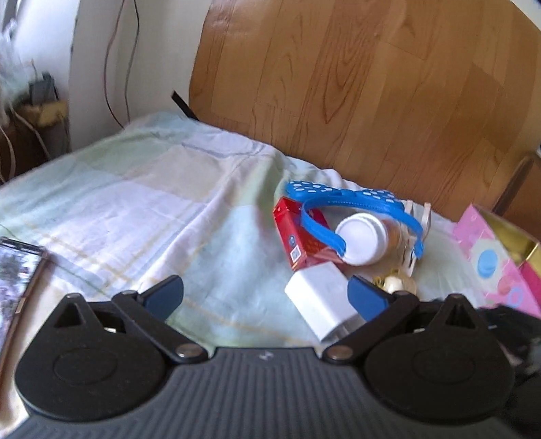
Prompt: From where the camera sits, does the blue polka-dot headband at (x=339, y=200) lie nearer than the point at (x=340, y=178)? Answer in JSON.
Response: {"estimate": true}

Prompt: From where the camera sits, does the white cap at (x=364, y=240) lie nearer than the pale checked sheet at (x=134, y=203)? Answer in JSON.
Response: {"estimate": true}

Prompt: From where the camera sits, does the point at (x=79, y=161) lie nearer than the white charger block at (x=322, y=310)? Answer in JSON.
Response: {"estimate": false}

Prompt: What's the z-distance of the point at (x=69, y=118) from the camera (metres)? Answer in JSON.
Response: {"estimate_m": 0.386}

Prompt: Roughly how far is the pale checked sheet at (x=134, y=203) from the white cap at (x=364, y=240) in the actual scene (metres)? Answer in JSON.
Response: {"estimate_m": 0.244}

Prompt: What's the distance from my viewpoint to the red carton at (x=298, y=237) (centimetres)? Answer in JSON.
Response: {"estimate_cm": 22.9}

